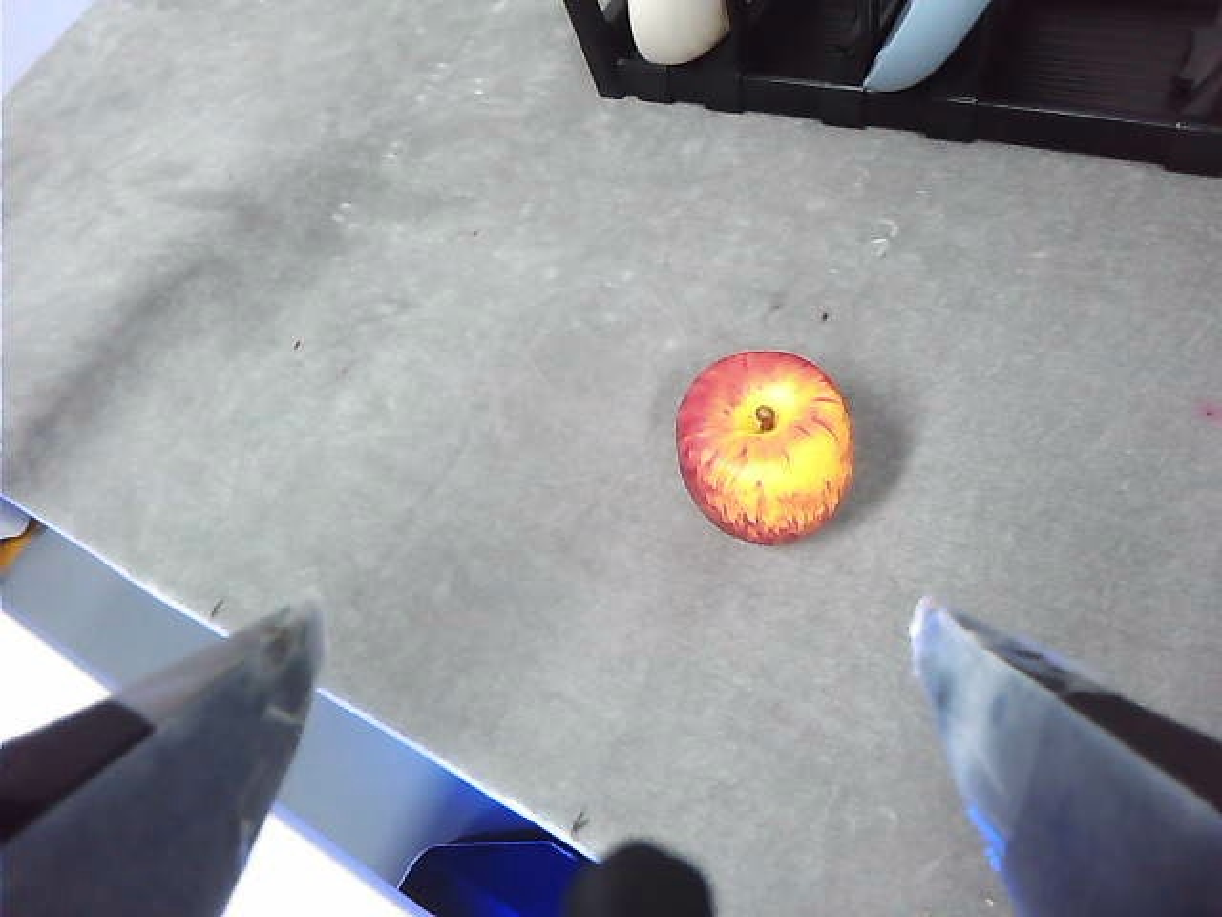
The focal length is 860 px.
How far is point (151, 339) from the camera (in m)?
0.54
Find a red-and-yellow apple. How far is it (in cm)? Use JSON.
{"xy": [766, 444], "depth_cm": 31.5}
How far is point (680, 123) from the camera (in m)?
0.50
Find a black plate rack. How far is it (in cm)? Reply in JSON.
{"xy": [995, 86], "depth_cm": 42.9}
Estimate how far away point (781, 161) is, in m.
0.46
